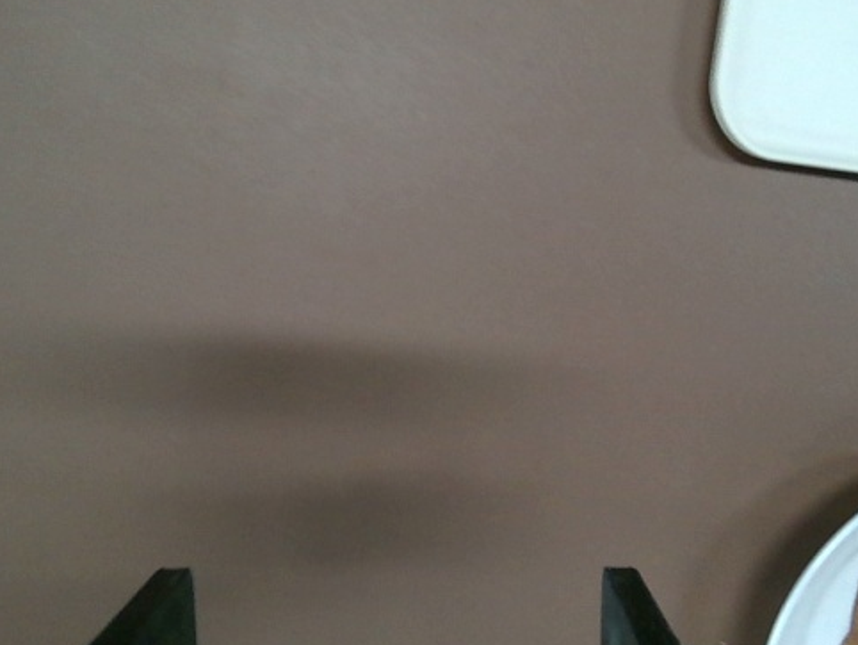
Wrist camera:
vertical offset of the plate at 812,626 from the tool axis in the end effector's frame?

It's 114 mm down in the gripper's frame.

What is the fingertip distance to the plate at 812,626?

That's about 297 mm.

